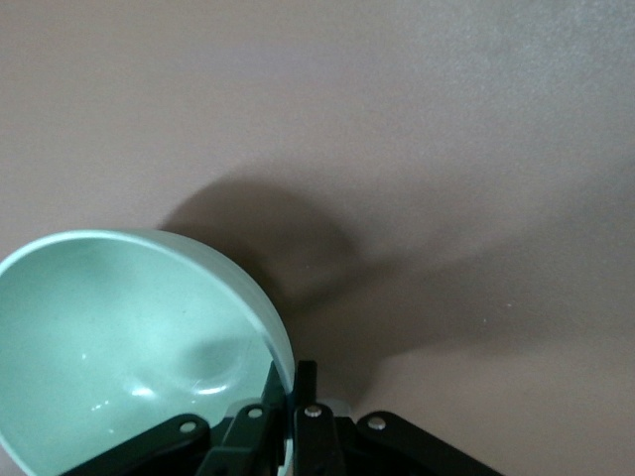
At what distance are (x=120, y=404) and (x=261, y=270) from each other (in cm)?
8.5

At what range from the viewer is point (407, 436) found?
4.04 inches

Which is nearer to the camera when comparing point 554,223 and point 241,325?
point 554,223

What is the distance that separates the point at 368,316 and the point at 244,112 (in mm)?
103

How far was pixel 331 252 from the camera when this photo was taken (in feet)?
0.547

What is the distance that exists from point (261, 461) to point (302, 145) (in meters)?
0.114

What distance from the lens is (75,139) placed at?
0.185 meters

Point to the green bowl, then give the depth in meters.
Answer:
(120, 347), 0.169 meters

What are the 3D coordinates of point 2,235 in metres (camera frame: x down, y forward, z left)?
(-0.002, 0.211, 0.177)

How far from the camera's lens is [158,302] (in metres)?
0.168

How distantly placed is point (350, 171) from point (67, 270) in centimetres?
11.6

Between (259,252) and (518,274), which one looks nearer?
(518,274)

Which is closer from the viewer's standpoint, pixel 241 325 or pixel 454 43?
pixel 454 43

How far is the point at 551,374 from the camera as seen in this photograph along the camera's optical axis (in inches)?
6.14

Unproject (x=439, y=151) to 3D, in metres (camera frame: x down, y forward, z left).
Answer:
(-0.034, 0.146, -0.045)

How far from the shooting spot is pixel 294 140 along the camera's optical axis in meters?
0.159

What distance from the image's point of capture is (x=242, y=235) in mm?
176

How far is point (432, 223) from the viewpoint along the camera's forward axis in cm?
15.3
